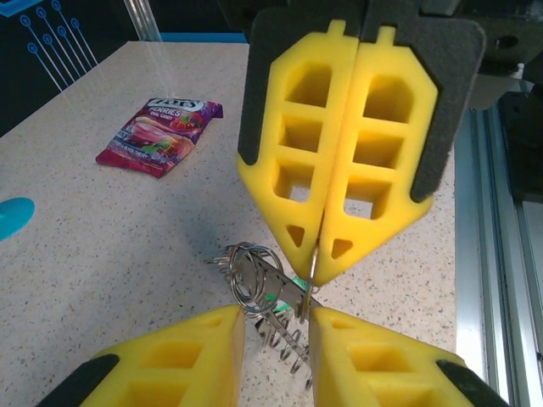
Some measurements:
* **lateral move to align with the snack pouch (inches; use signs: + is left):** +6.2
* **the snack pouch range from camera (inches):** 18.5
